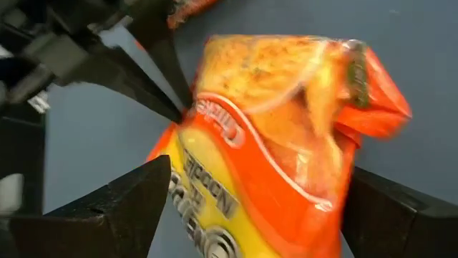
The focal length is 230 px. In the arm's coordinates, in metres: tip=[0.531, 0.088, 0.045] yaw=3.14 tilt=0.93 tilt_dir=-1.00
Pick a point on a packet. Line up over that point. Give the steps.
Packet: pixel (279, 143)
Going straight down, the gripper lands at: (250, 167)
Offset right in the image: about 0.022 m
Offset up in the image: about 0.003 m
Image right, in the arm's axes = (cos(yaw), sin(yaw)) = (cos(3.14), sin(3.14)) = (-1.000, 0.002)
Image up, in the arm's axes = (-sin(yaw), cos(yaw)) = (-0.002, -1.000)
Move = offset right * image right + offset up * image up = 0.022 * (-1.000, 0.002) + 0.003 * (-0.002, -1.000) = (-0.022, -0.003) m
Goal = tip + move = (0.531, 0.088) + (-0.022, -0.003) = (0.509, 0.085) m
Length of the move = sqrt((-0.022)^2 + (-0.003)^2) = 0.022 m
Lined up already (within 0.02 m)? 0.022 >= 0.02, so no
